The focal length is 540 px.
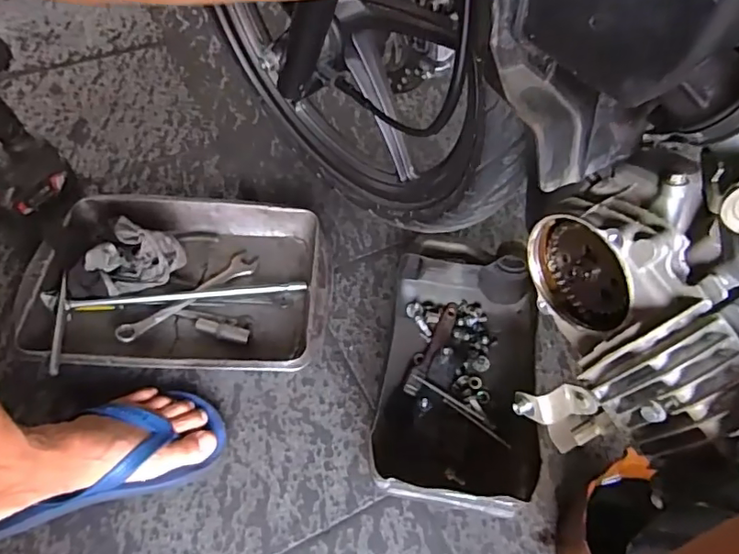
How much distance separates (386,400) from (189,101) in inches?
24.01

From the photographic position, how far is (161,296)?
0.675 meters

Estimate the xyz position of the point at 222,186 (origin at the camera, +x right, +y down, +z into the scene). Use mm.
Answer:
(-218, -134, 809)

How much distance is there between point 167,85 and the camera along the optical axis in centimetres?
93.4

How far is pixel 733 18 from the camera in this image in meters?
0.197

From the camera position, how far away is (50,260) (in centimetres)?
66.5

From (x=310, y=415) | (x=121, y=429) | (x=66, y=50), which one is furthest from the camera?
(x=66, y=50)

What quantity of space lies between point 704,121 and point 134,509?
589mm

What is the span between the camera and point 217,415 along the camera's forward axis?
0.601 m

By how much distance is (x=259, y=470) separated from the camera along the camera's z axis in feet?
1.936

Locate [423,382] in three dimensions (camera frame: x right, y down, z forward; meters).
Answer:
(0.064, 0.125, 0.642)

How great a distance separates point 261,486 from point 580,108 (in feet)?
1.596

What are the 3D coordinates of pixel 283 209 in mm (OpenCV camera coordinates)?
(-117, -92, 741)

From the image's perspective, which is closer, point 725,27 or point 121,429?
point 725,27

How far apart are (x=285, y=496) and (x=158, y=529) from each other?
0.130 m

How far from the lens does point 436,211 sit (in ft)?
2.044

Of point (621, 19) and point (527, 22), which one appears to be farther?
point (527, 22)

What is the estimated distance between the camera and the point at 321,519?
56.7cm

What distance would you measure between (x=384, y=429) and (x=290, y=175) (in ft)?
1.357

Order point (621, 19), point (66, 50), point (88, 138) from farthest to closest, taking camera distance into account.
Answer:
point (66, 50), point (88, 138), point (621, 19)

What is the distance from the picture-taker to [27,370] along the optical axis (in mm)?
625

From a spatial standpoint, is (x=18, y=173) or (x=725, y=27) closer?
(x=725, y=27)

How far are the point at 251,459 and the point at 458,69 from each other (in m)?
0.447
